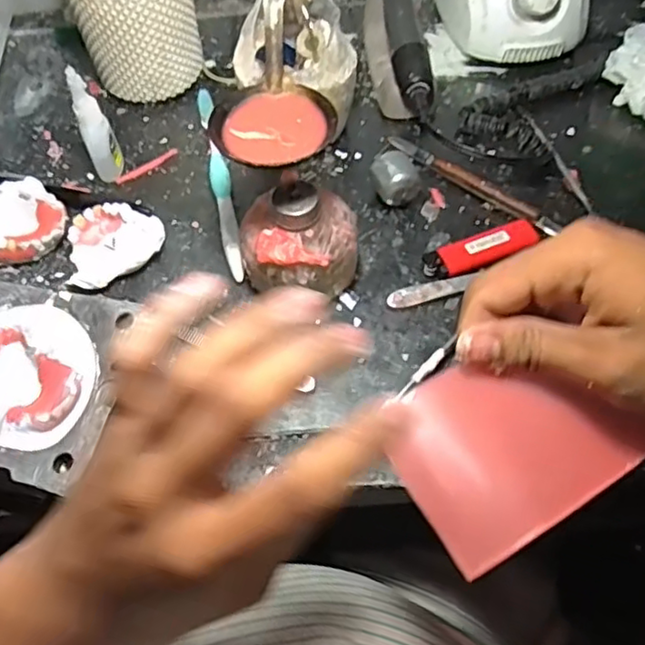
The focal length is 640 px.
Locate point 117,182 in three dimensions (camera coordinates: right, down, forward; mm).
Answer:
(-156, -107, 477)

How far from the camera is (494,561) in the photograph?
0.256 m

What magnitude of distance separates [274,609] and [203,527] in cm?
18.0

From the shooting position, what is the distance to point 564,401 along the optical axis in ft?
0.931

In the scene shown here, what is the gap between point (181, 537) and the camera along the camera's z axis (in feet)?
0.672

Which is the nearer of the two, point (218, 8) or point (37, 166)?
point (37, 166)

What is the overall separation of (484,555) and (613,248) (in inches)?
5.21

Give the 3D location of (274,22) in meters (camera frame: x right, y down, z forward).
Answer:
(-0.028, -0.175, 0.368)

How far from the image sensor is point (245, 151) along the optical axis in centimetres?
35.3

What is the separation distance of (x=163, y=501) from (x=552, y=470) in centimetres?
16.0

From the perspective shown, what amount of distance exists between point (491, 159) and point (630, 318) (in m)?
0.260

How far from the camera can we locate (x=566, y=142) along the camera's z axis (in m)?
0.486

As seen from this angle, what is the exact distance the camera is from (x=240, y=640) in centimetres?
33.8

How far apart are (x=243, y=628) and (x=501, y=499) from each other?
170 millimetres

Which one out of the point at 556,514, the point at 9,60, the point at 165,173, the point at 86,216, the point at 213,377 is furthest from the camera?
the point at 9,60

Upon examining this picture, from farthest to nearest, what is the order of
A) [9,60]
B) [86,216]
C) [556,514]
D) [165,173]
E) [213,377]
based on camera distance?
[9,60], [165,173], [86,216], [556,514], [213,377]

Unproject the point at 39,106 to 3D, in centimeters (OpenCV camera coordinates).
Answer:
(-23.9, -18.2, 52.7)

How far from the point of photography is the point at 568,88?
51.1cm

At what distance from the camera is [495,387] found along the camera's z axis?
0.939 ft

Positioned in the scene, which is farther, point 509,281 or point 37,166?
point 37,166

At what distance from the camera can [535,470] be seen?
0.268 metres

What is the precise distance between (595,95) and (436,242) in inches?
7.96
